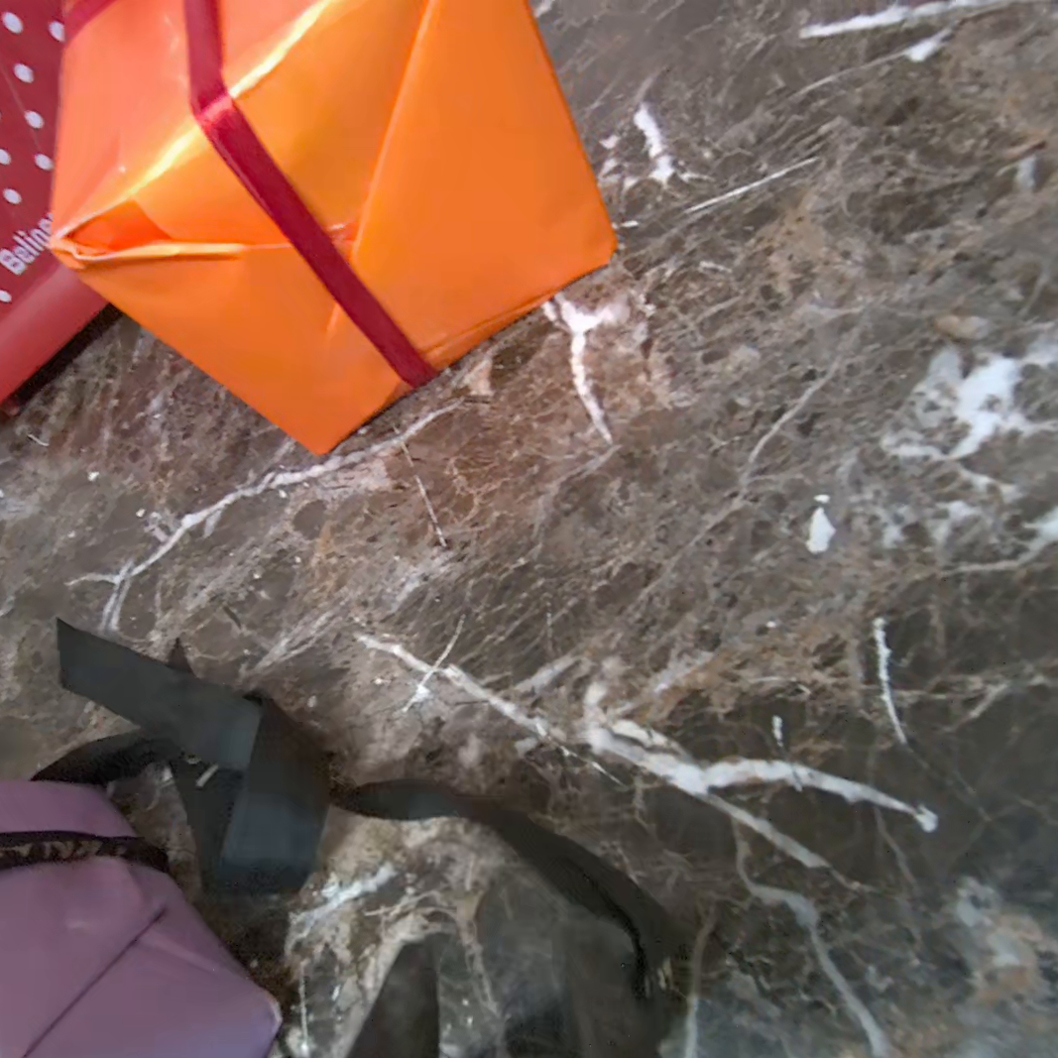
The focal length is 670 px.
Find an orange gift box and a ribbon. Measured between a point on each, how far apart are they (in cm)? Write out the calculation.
Orange gift box: at (328, 200), depth: about 18.3 cm
Ribbon: at (236, 142), depth: about 16.7 cm
Gap in the image plane: about 2.0 cm
Depth gap = 18.3 - 16.7 = 1.6 cm
Total distance = sqrt(gap in the image plane^2 + depth gap^2) = sqrt(2.0^2 + 1.6^2) = 2.6 cm
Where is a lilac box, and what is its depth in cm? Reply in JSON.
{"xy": [63, 1047], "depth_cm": 15.2}
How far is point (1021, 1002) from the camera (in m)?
0.13
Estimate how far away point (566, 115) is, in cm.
19.0
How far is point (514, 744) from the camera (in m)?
0.20
